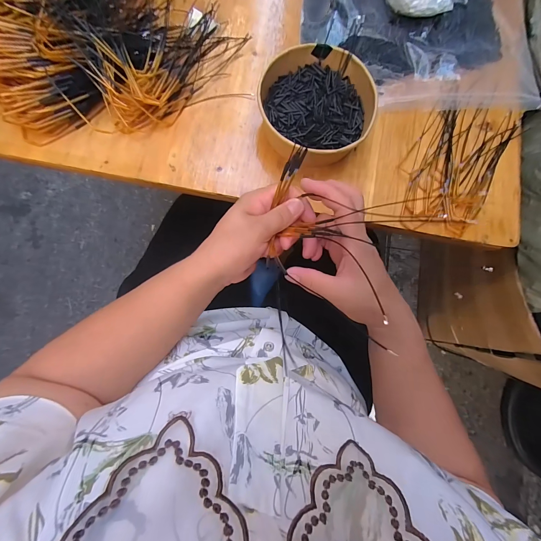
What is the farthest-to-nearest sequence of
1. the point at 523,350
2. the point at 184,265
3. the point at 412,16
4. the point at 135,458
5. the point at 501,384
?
the point at 501,384 → the point at 523,350 → the point at 412,16 → the point at 184,265 → the point at 135,458

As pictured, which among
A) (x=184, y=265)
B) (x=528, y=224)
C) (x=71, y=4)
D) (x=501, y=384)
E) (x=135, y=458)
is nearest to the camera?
(x=135, y=458)

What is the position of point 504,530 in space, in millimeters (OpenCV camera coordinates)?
(131, 145, 158)

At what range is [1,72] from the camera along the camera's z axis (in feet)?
1.005

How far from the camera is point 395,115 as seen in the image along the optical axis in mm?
392

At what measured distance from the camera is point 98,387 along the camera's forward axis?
26.1 centimetres

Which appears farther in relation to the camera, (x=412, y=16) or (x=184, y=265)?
(x=412, y=16)

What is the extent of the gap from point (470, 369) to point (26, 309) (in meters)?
1.531

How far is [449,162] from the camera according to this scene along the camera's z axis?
383mm

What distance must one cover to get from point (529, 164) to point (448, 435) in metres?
0.475

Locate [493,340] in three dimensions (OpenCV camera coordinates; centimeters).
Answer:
(50.8, 15.8, 64.2)

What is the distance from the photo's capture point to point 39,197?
1008mm

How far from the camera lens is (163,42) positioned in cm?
37.6

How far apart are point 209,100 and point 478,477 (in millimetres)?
539

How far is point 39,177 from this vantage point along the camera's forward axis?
103.9 centimetres

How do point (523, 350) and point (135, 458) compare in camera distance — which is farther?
point (523, 350)

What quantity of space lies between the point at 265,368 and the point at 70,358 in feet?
0.625

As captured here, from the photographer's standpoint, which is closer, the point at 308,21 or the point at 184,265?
the point at 184,265

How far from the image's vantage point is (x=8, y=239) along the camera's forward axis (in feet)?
3.313

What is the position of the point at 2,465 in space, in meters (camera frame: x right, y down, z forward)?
(-0.148, 0.108, 0.156)

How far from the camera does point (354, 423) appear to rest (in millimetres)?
210

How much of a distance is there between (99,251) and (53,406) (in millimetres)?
928

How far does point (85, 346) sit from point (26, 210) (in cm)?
106.6
